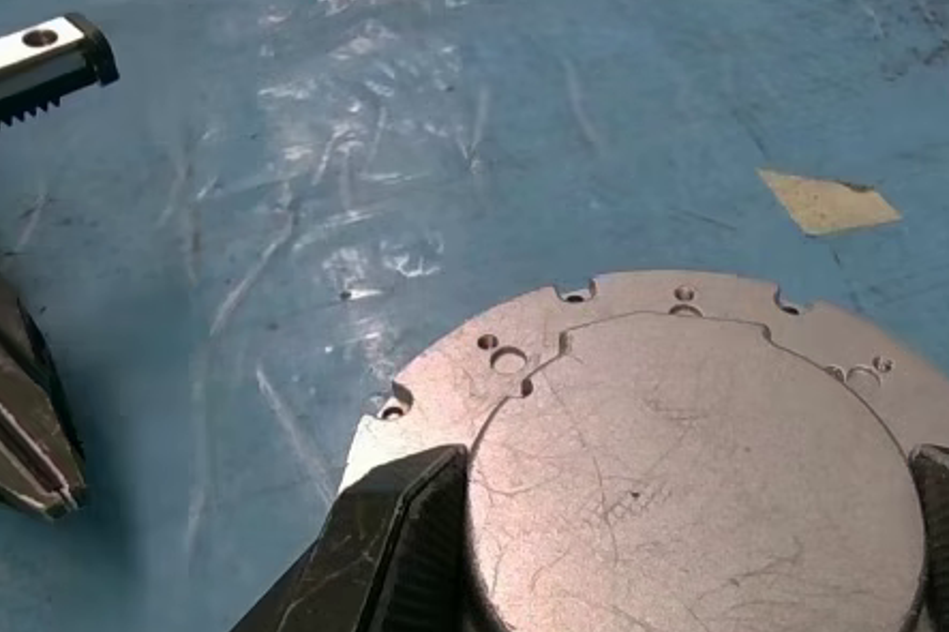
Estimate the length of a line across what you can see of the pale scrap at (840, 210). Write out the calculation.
Actual span ≈ 3.0 cm
Opposite edges: (778, 200), (896, 220)
Span in pixels = √((896 - 778)² + (220 - 200)²) = 120 px
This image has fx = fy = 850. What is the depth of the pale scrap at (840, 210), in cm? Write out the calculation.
Distance from the camera = focal length · actual span / span in pixels = 850 · 3.0 / 120 = 21.2 cm
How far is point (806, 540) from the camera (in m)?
0.094
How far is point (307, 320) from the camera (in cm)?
19.7
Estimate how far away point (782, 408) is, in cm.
10.6
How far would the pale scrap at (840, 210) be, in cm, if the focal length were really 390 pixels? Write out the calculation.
Distance from the camera = focal length · actual span / span in pixels = 390 · 3.0 / 120 = 9.8 cm
